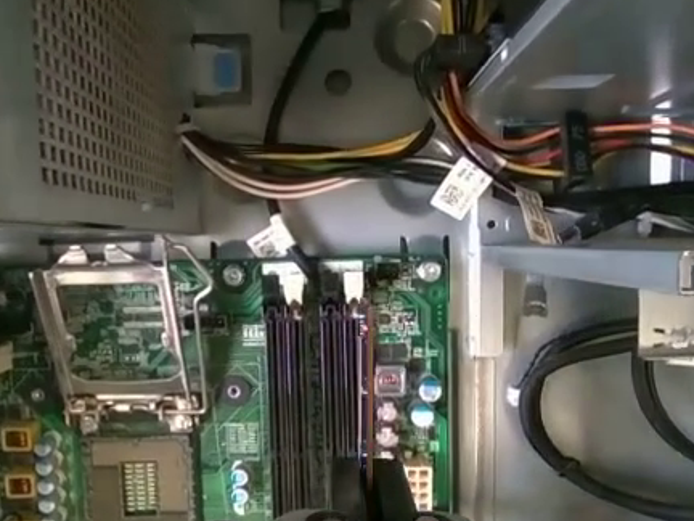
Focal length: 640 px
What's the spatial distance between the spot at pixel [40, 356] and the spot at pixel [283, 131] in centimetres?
12.5 centimetres.
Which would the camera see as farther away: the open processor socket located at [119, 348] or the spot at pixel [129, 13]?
The open processor socket located at [119, 348].
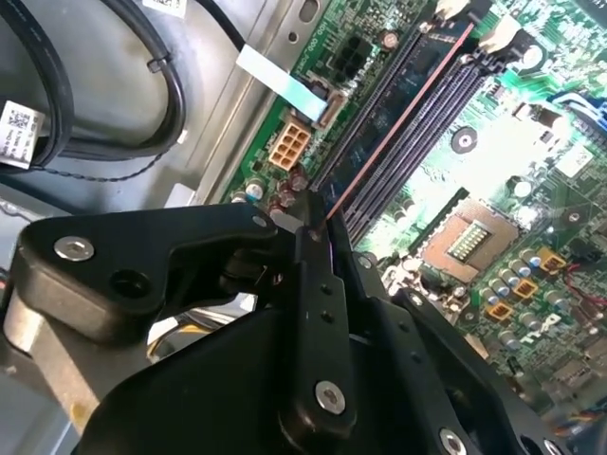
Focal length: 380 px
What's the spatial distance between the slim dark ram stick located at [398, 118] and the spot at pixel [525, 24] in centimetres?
5.9 centimetres.
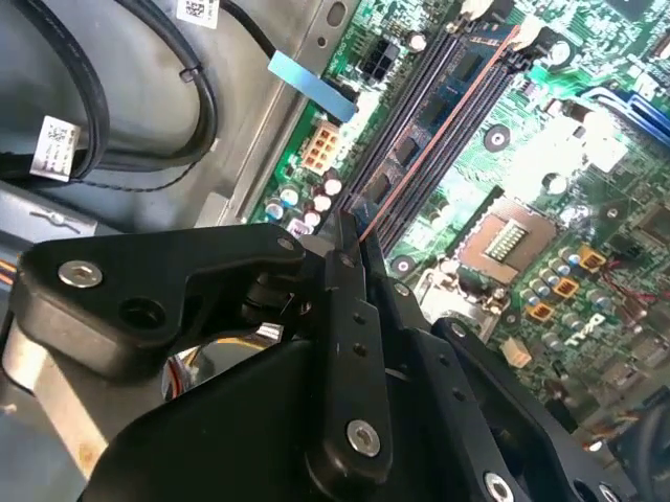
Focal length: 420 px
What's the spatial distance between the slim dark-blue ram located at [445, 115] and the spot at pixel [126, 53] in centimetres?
13.6 centimetres.
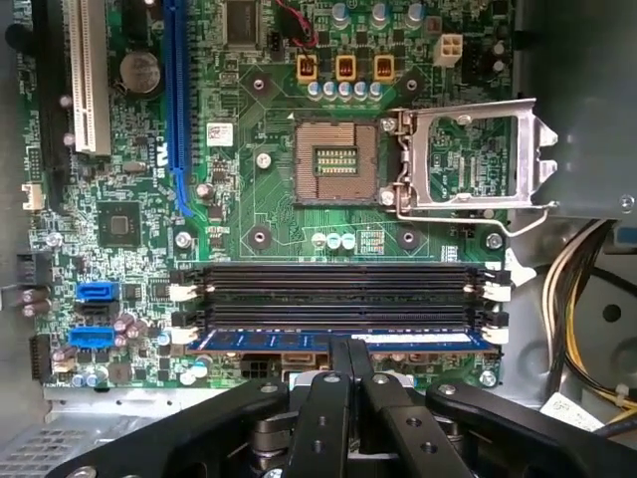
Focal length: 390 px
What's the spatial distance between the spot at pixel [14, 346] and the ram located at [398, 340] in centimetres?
18.9 centimetres.
